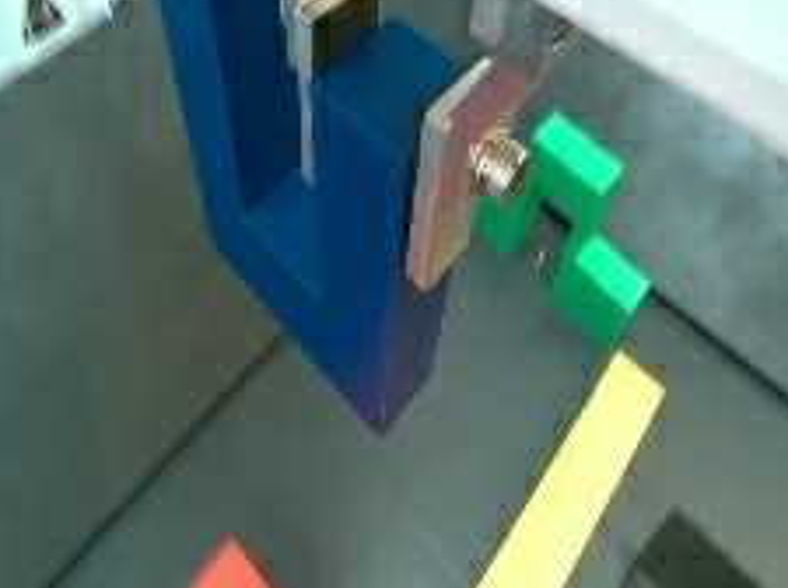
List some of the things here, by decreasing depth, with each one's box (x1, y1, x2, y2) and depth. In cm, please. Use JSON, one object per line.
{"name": "green block", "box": [550, 234, 651, 346], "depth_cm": 42.1}
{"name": "green block", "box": [529, 112, 623, 231], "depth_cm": 39.4}

